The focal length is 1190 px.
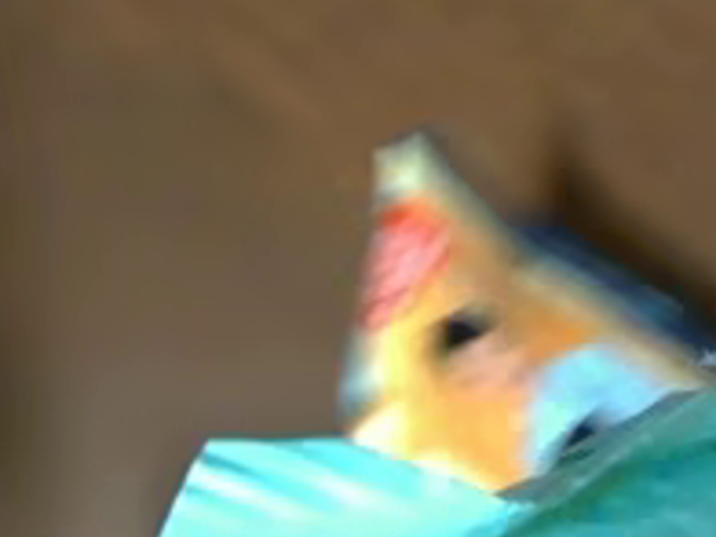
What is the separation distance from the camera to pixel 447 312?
278mm

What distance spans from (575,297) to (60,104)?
0.189 meters

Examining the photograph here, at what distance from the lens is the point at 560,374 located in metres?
0.278

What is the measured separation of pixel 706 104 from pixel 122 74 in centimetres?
18.1

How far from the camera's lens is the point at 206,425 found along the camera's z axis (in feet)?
1.191

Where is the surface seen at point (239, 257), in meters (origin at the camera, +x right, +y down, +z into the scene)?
(-0.033, -0.003, 0.375)

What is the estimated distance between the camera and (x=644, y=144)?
354mm

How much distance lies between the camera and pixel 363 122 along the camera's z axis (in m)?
0.378

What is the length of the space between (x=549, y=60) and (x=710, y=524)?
305mm

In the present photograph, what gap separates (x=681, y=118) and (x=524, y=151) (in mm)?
49

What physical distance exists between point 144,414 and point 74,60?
4.57 inches

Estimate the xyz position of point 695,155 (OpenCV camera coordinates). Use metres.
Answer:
(0.101, -0.035, 0.349)

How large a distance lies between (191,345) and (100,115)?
8.0 centimetres

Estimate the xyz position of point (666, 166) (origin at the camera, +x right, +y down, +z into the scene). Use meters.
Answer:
(0.092, -0.031, 0.350)

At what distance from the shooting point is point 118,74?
0.402 m

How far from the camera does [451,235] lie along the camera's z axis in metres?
0.286

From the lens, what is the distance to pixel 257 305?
0.370 m

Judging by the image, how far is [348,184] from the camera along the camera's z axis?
14.70 inches
